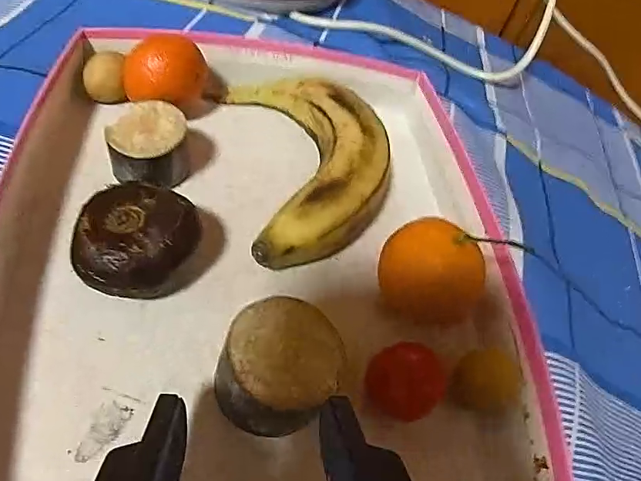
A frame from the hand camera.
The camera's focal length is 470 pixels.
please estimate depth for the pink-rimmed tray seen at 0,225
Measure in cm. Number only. 14.2
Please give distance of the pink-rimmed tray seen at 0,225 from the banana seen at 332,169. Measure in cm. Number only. 12.3
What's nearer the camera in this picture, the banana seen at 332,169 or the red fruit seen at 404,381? red fruit
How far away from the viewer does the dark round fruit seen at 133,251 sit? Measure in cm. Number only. 14.3
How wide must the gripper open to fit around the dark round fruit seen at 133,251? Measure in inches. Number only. 1.6
